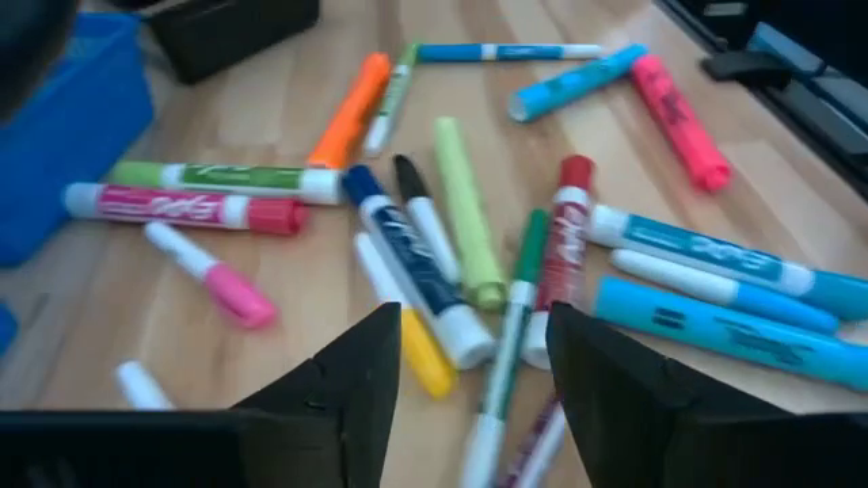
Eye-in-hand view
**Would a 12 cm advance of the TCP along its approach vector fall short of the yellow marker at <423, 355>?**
no

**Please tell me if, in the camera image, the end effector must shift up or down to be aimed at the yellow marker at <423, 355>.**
down

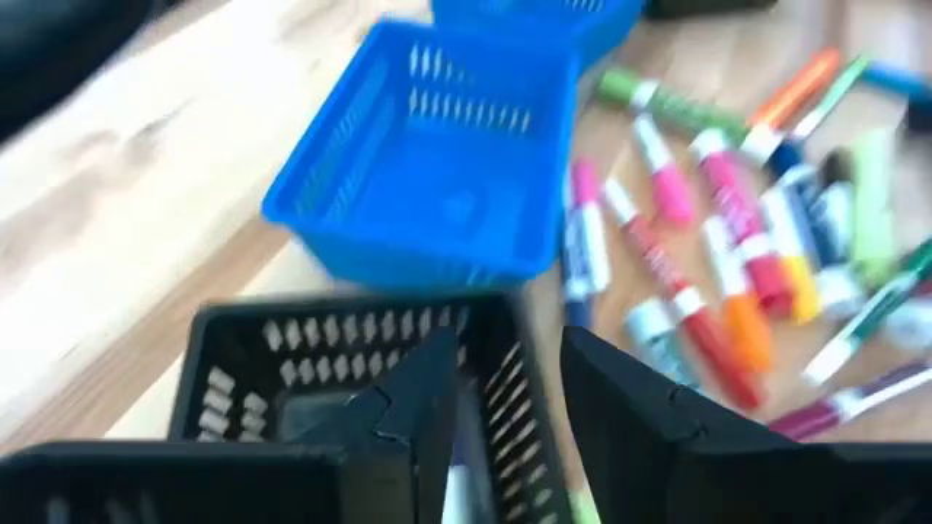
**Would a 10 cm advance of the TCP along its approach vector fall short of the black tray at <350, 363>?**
no

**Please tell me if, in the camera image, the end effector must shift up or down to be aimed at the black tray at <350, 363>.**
down

